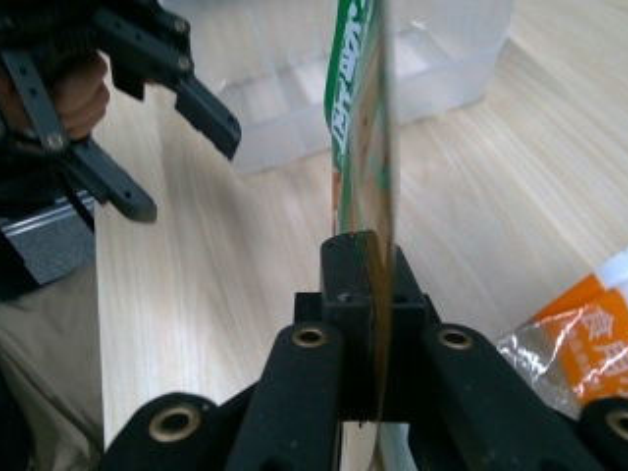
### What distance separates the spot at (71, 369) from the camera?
35.8 cm

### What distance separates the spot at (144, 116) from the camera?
39.6 cm

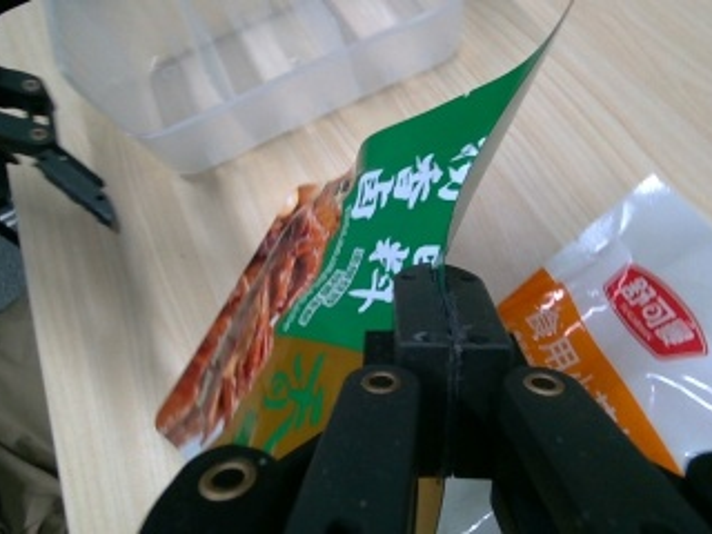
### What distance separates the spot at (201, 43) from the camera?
38.2 cm

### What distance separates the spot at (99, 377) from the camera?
27.9 cm

